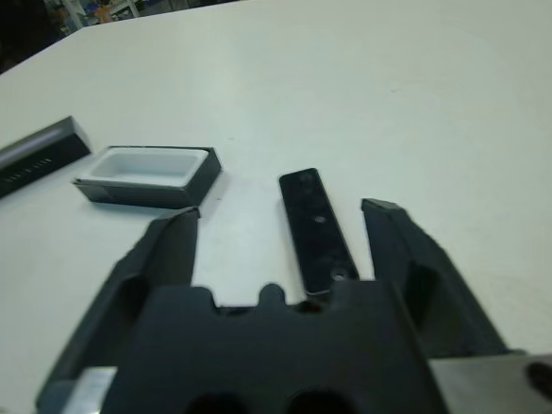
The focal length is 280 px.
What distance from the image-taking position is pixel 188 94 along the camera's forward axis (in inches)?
13.45

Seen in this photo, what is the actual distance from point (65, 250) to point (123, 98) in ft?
0.82

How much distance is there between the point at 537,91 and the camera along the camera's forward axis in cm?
22.0

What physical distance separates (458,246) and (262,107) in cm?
21.5

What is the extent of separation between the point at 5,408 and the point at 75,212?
139 millimetres

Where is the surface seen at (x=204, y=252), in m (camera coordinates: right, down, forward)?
(-0.045, 0.028, 0.174)

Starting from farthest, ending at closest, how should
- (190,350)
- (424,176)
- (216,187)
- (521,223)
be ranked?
(216,187)
(424,176)
(521,223)
(190,350)

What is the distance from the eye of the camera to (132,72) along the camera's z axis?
1.431ft

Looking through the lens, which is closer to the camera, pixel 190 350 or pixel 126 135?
pixel 190 350

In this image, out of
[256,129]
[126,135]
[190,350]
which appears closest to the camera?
[190,350]

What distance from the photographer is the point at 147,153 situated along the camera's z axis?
0.23 m

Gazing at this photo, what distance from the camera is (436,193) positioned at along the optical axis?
17.0cm

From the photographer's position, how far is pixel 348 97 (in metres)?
0.27

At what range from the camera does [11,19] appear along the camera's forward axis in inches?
59.01

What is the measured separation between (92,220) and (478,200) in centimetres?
26.4

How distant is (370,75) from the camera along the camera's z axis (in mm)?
288

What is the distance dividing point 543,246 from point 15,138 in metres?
0.53

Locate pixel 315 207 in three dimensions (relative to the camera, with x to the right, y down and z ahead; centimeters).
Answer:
(2.3, 0.1, 16.2)

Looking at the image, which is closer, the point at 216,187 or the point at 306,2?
the point at 216,187

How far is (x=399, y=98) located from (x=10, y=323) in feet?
1.07

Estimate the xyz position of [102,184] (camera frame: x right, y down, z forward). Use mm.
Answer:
(-129, -17, 210)

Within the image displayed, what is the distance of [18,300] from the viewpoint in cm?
17.4

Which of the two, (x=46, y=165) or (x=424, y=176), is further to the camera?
(x=46, y=165)
